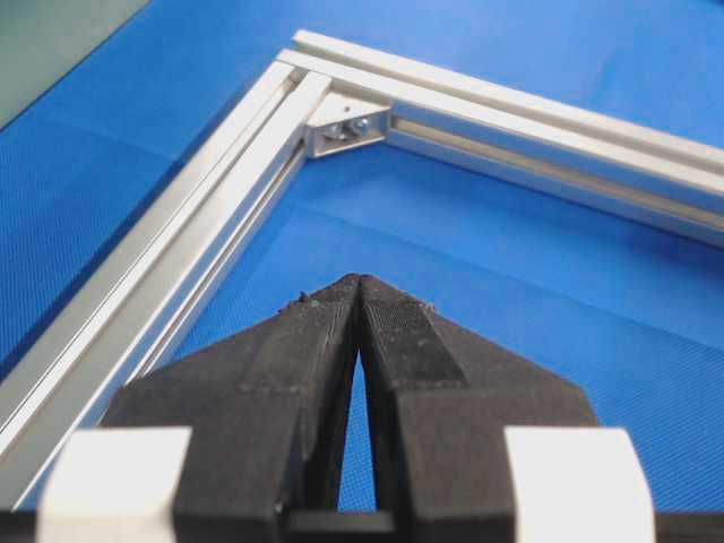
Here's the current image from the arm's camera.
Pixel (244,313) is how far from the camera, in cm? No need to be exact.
26 centimetres
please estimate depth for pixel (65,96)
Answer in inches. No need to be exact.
13 inches
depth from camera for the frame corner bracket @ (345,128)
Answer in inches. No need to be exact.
12 inches
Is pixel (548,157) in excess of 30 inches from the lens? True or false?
false
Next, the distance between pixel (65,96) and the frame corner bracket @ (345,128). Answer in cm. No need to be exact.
14 centimetres
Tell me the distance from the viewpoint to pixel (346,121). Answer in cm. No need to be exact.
30 centimetres
